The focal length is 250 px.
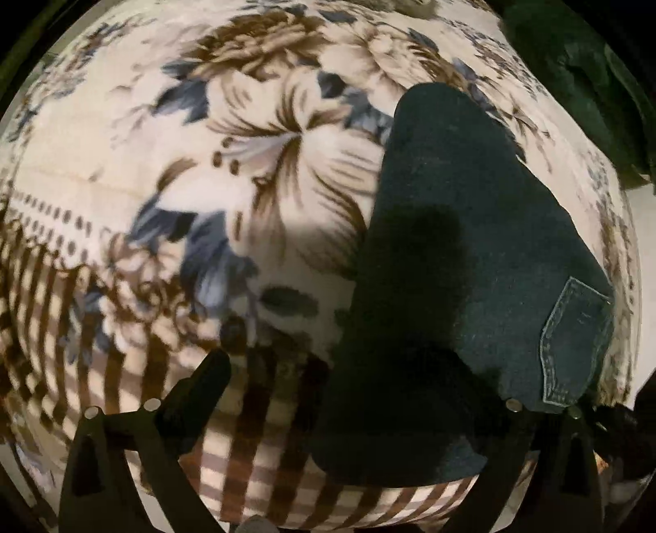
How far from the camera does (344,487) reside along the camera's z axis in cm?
11.1

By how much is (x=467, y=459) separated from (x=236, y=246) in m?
0.190

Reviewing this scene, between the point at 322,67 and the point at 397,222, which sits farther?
the point at 322,67

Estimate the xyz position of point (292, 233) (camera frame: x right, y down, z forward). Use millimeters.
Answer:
(-19, -22, 128)

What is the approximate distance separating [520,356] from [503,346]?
22 millimetres

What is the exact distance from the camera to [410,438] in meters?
0.109

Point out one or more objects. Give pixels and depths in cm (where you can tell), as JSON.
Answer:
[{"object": "floral blanket", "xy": [267, 164], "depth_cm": 13.0}, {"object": "dark green garment", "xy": [595, 82]}]

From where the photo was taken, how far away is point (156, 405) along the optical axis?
6.2 centimetres

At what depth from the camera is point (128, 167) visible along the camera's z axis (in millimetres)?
113

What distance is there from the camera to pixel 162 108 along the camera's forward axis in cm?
12.2

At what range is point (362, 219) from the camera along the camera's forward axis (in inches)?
5.34

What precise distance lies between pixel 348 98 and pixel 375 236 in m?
0.109

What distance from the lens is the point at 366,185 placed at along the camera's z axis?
0.455ft

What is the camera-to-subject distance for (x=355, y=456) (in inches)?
4.29

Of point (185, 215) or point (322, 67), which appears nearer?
point (185, 215)

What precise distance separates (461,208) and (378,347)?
9.4 cm

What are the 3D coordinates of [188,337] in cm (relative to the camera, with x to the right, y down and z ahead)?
(-7.3, 3.2, 11.1)

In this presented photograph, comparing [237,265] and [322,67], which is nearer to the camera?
[237,265]
